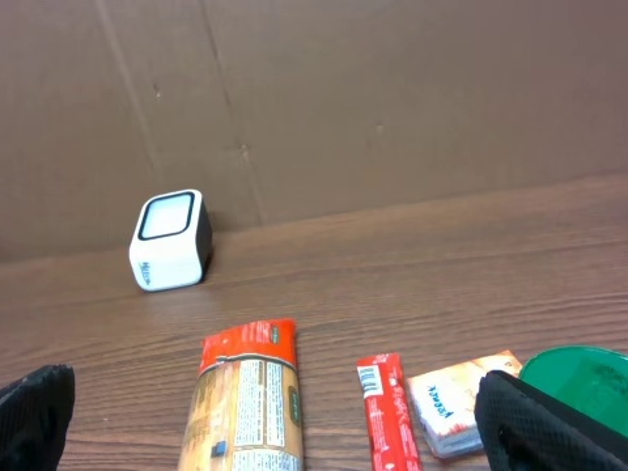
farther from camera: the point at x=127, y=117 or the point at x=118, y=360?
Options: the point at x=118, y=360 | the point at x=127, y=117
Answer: the point at x=127, y=117
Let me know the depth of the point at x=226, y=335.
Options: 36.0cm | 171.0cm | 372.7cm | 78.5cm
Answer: 36.0cm
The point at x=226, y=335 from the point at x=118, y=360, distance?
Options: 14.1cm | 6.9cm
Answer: 14.1cm
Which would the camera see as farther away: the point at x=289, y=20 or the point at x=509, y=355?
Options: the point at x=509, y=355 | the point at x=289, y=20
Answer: the point at x=289, y=20
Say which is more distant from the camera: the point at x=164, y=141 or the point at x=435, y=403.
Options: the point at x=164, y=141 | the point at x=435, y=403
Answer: the point at x=164, y=141
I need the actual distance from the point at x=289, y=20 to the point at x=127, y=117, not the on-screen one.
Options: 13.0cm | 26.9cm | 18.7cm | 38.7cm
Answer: 26.9cm
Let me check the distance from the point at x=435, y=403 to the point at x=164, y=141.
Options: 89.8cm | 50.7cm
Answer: 50.7cm
